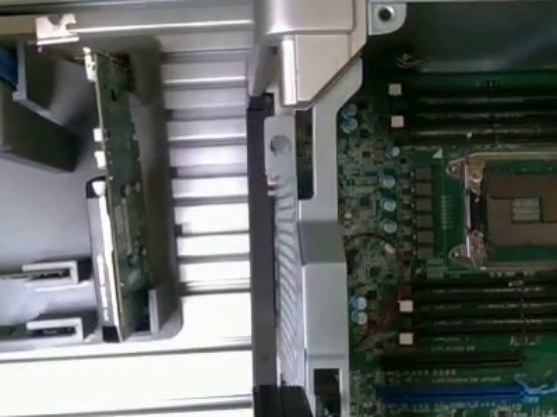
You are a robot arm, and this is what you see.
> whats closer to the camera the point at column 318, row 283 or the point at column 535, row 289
The point at column 318, row 283
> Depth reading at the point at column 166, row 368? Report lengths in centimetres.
37.0 cm
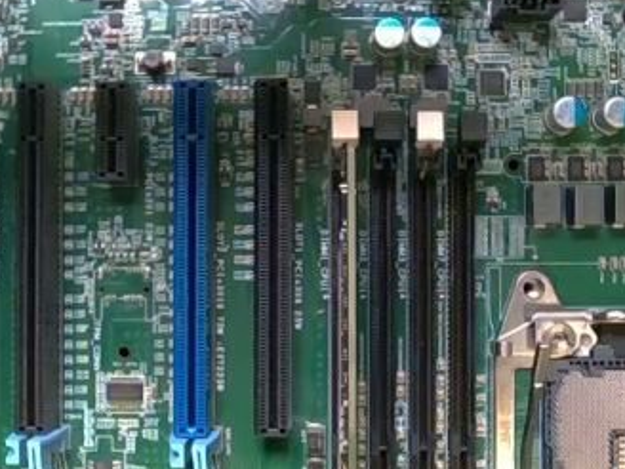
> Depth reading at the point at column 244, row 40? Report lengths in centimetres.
20.0 cm
